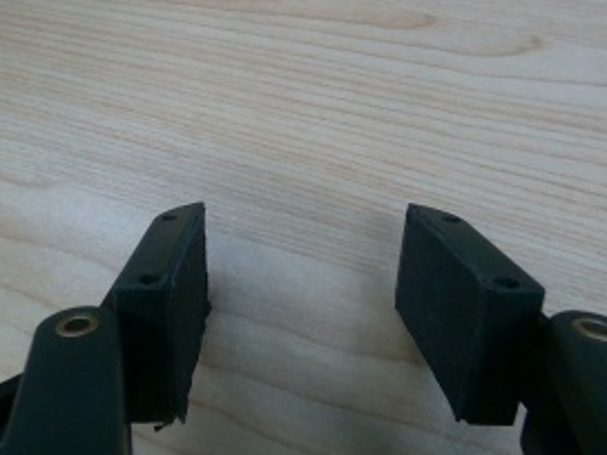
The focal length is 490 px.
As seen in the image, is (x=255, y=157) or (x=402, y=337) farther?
(x=255, y=157)

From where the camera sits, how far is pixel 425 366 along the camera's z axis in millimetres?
106

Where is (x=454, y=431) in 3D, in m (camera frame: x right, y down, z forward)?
(0.030, 0.041, 0.100)

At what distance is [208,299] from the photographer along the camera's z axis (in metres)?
0.109

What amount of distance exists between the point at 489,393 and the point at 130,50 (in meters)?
0.135

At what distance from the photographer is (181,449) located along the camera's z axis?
0.307 feet

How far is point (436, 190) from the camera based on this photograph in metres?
0.128

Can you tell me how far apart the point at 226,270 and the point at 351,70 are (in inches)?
2.93

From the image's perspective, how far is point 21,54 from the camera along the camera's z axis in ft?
0.468

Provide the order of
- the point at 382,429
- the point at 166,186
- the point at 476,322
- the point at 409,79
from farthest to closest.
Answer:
the point at 409,79
the point at 166,186
the point at 382,429
the point at 476,322

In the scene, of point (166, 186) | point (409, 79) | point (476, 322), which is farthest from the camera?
point (409, 79)

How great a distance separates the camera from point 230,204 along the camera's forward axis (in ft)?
0.399

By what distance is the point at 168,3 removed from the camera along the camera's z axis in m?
0.158

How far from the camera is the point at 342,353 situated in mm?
106

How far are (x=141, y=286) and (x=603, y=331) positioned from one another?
6.3 cm

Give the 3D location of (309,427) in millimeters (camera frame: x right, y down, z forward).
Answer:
(1, 40, 98)

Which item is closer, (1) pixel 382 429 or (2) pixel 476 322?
(2) pixel 476 322

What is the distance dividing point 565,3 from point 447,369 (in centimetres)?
14.7

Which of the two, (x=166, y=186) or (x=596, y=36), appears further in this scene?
(x=596, y=36)

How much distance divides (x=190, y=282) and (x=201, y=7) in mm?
114

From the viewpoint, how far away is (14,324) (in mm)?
103

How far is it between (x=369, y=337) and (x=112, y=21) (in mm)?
128

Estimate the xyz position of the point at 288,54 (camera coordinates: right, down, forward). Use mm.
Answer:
(-5, -53, 149)
